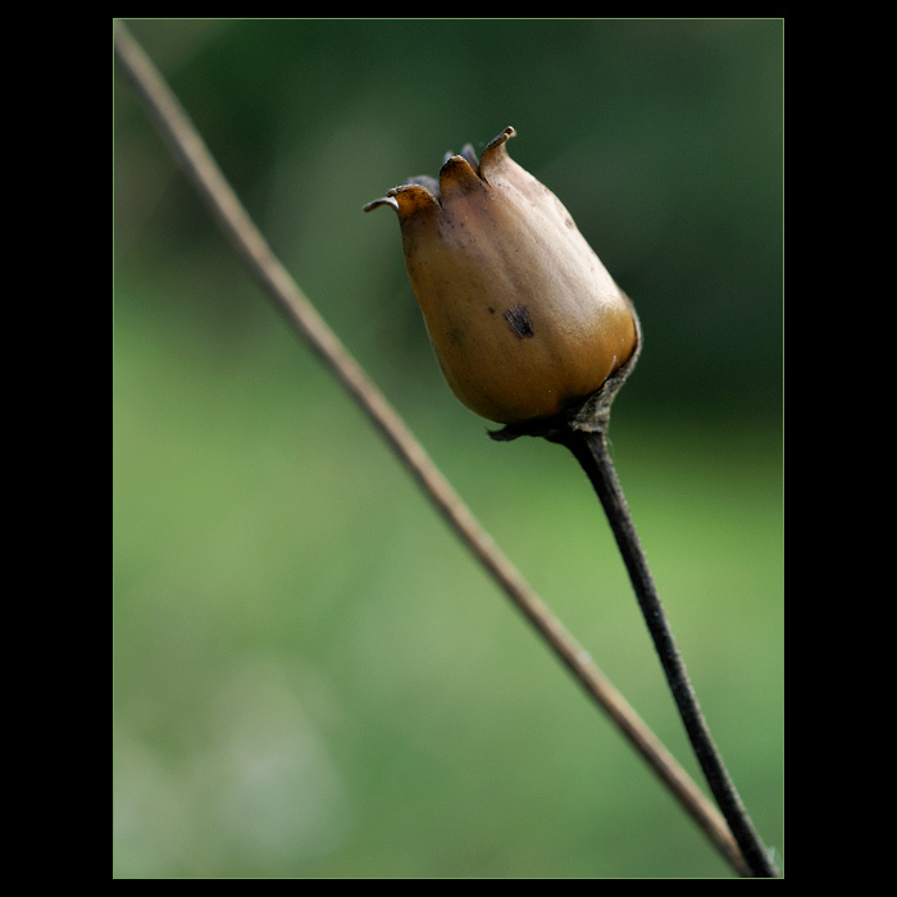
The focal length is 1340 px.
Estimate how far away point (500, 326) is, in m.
0.060
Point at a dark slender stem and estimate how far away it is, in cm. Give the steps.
Position in the image: (664, 645)
Edges: (572, 429), (760, 875)
Apparent size = √((760 - 572)² + (875 - 429)²) = 484 px
Actual size ≈ 2.3 cm
Distance from the camera = focal length · actual size / apparent size = 1340 · 2.3 / 484 = 6.4 cm
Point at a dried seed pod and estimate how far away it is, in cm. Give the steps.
Position in the image: (509, 287)
Edges: (442, 167), (576, 403)
Apparent size = √((576 - 442)² + (403 - 167)²) = 271 px
Actual size ≈ 1.2 cm
Distance from the camera = focal length · actual size / apparent size = 1340 · 1.2 / 271 = 5.9 cm
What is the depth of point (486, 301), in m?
0.060
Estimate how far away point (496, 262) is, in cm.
6.0
